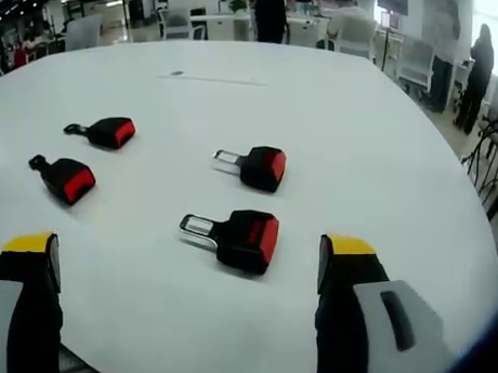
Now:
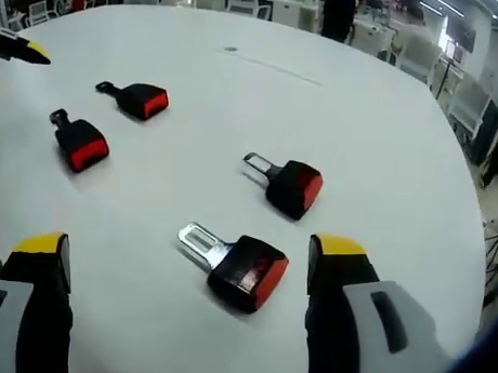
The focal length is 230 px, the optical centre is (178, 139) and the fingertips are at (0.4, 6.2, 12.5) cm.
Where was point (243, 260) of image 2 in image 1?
[239, 229]
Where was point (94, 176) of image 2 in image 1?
[87, 204]
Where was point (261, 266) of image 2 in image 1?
[257, 228]
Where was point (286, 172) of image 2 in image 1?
[252, 157]
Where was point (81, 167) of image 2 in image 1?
[74, 198]
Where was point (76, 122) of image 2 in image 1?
[57, 162]
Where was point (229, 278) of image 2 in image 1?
[232, 245]
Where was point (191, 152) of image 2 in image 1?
[166, 164]
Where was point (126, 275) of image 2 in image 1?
[143, 273]
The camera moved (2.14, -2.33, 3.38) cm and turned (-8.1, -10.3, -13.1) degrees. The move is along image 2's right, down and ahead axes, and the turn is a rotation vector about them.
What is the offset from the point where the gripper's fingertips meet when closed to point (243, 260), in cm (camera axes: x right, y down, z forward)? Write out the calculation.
In image 1: (239, 229)
Lens distortion: too large to triangulate
Depth ~ 14.2 cm
Right of the camera ~ 4.6 cm
Down from the camera ~ 8.5 cm
Offset = (right, down, depth) - fingertips = (4.6, 8.5, 14.2) - (0.4, 6.2, 12.5) = (4.2, 2.3, 1.7) cm
Between the fingers? no
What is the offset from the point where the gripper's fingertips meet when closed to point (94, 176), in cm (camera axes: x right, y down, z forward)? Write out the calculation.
In image 1: (87, 204)
Lens distortion: too large to triangulate
Depth ~ 24.0 cm
Right of the camera ~ -9.3 cm
Down from the camera ~ 4.1 cm
Offset = (right, down, depth) - fingertips = (-9.3, 4.1, 24.0) - (0.4, 6.2, 12.5) = (-9.7, -2.1, 11.5) cm
Between the fingers? no
